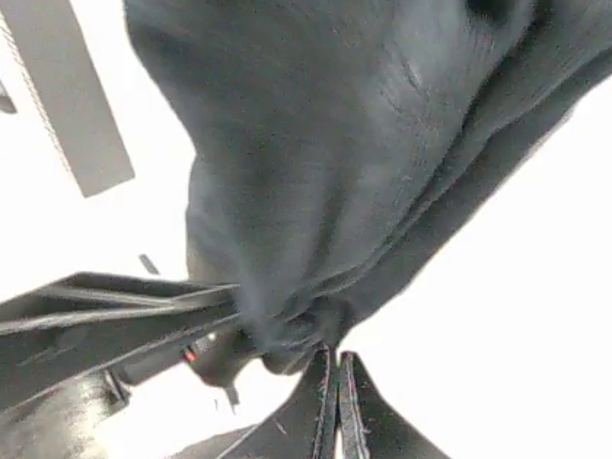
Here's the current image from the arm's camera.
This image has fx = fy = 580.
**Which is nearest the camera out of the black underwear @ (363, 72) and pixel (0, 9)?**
the black underwear @ (363, 72)

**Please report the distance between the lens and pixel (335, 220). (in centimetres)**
about 14.8 cm

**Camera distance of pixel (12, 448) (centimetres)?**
about 16.1 cm

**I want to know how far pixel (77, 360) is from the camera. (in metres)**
about 0.150 m

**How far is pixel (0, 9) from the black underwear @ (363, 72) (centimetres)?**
about 30.9 cm

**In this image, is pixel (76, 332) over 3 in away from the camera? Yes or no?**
yes

